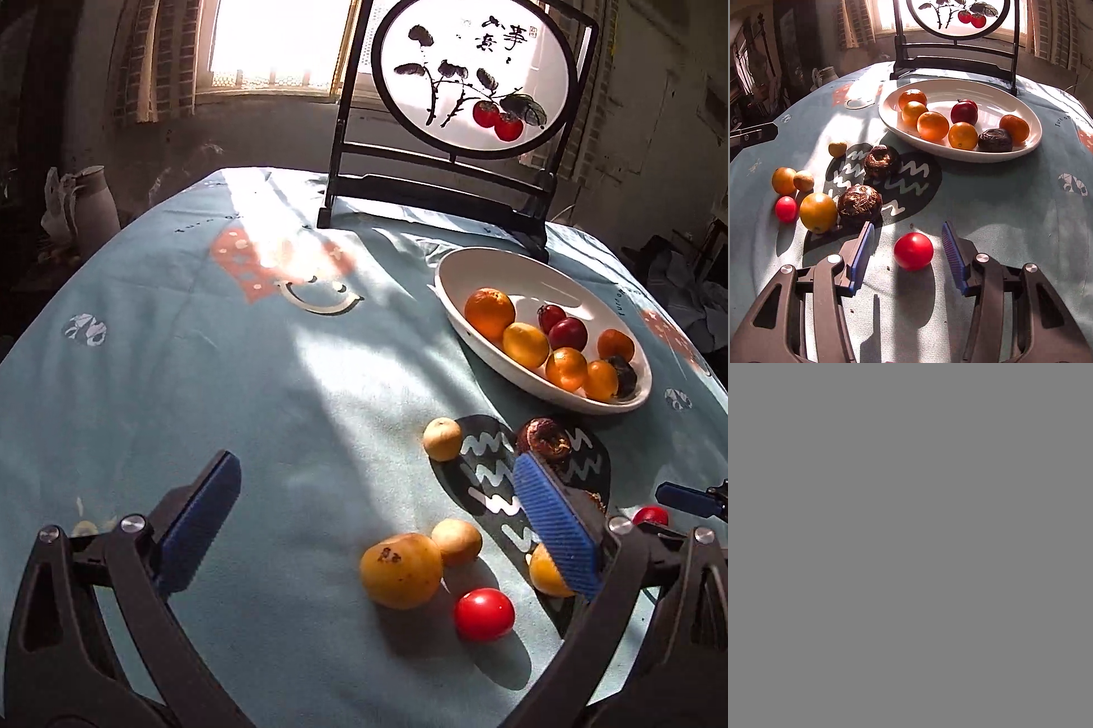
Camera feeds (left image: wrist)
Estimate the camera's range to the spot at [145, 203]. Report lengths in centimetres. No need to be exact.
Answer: around 81 centimetres
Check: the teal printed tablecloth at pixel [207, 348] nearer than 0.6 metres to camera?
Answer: yes
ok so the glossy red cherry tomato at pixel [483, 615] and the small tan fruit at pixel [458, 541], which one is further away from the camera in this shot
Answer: the small tan fruit
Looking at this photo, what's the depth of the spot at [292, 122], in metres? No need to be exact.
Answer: around 0.86 metres
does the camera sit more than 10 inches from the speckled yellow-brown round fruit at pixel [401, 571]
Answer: no
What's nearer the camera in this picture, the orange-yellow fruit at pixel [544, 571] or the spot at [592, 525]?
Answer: the spot at [592, 525]
